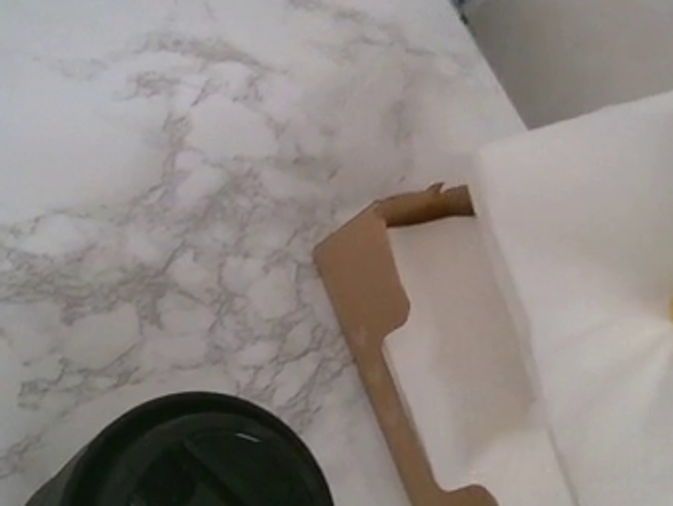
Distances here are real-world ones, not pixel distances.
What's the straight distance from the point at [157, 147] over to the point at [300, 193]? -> roughly 8.5 cm
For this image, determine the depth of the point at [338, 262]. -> roughly 41.1 cm
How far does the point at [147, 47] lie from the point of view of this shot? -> roughly 43.0 cm
